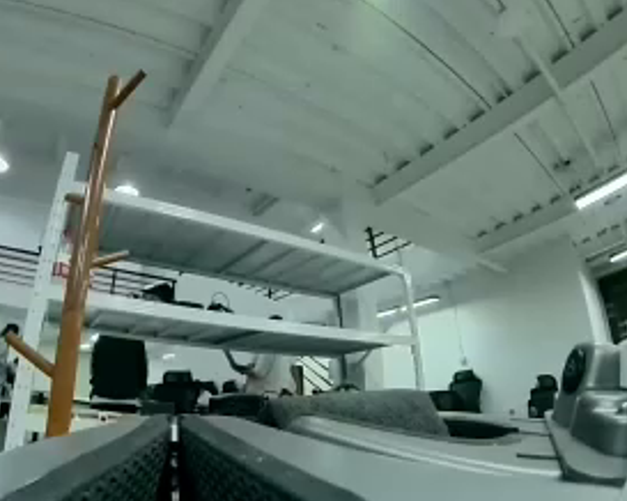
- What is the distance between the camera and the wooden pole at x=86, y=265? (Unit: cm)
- 42.0 cm
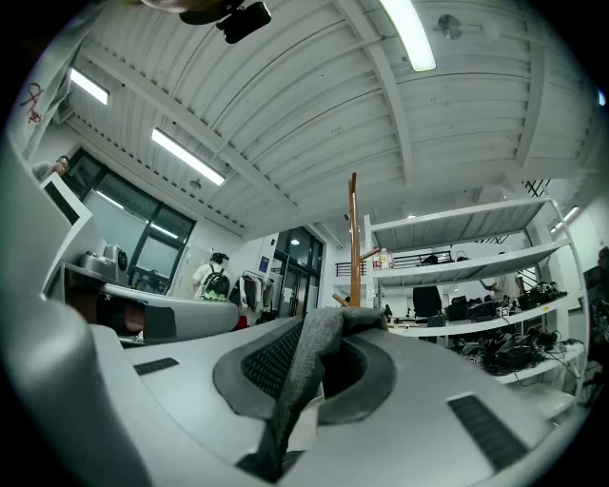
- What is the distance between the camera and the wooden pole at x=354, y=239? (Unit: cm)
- 52.0 cm
